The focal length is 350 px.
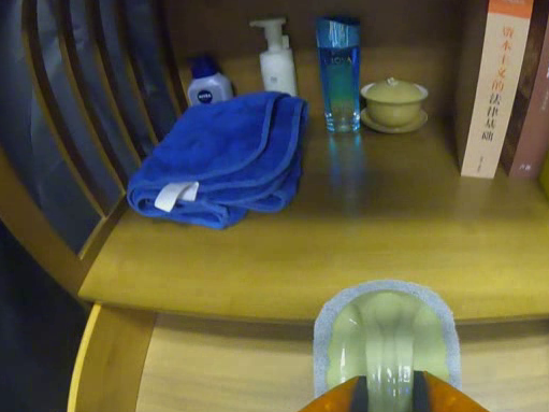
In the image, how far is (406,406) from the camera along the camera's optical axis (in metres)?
0.112

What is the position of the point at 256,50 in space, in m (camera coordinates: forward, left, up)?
(0.457, 0.042, 0.251)

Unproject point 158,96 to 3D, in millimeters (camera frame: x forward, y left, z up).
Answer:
(479, 181, 183)

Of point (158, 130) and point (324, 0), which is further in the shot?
point (158, 130)

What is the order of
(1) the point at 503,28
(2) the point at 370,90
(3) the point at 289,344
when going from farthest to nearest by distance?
(2) the point at 370,90
(3) the point at 289,344
(1) the point at 503,28

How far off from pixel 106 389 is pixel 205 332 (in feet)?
0.511

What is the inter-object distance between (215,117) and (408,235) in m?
0.264

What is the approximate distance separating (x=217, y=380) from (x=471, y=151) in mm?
399

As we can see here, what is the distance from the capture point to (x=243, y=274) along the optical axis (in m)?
0.303

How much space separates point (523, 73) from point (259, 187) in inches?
11.32

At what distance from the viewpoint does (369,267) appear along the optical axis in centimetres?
27.8

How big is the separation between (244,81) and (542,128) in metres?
0.403

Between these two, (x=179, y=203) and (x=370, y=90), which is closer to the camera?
(x=179, y=203)

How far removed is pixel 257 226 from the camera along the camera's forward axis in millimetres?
347

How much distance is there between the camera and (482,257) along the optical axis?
0.255 metres

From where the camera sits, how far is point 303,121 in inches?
15.48

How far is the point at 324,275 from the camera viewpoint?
0.282m

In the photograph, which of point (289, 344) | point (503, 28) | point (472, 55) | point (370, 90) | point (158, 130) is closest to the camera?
point (503, 28)

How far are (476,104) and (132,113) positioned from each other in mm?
406

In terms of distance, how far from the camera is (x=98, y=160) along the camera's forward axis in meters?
0.377

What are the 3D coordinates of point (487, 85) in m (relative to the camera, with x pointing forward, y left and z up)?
(0.264, -0.183, 0.135)

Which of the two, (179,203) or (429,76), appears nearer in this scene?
(179,203)

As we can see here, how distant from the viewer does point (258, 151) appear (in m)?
0.342
